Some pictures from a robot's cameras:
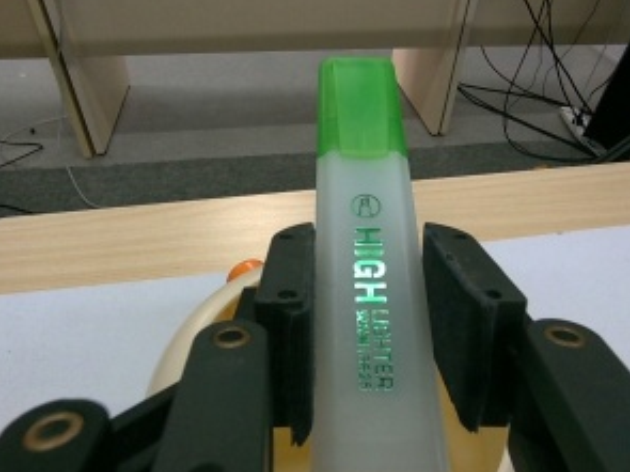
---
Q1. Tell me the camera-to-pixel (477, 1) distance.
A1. Roughly 1.4 meters.

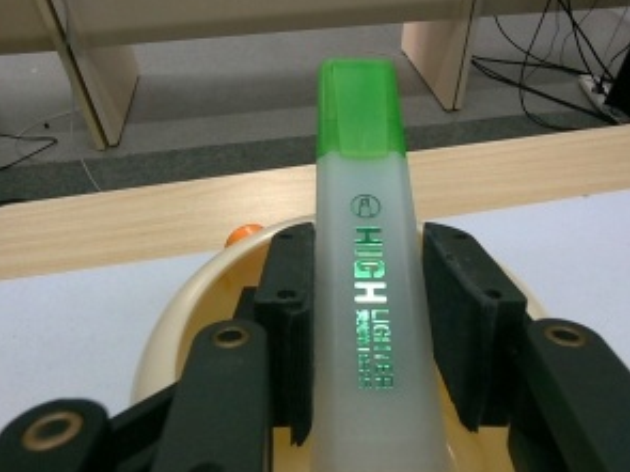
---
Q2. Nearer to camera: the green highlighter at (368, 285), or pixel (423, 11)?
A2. The green highlighter at (368, 285).

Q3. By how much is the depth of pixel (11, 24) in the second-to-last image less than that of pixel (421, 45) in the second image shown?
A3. 0.5 meters.

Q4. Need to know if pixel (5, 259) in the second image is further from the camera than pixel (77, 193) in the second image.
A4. No.

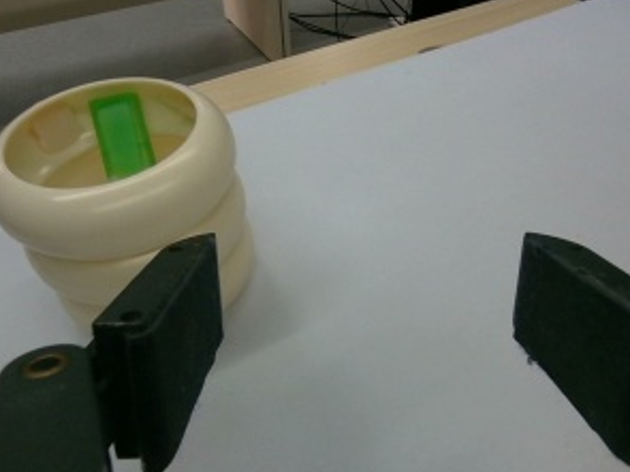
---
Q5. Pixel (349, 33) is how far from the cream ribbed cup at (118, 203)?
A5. Roughly 1.9 meters.

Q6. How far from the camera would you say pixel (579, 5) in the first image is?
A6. Roughly 1.4 meters.

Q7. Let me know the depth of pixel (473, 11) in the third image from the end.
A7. Roughly 1.4 meters.

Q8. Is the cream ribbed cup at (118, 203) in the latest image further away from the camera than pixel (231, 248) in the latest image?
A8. No.

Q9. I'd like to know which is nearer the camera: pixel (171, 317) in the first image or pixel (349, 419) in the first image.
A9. Pixel (349, 419) in the first image.

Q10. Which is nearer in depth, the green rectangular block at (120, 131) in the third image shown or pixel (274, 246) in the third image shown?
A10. The green rectangular block at (120, 131) in the third image shown.

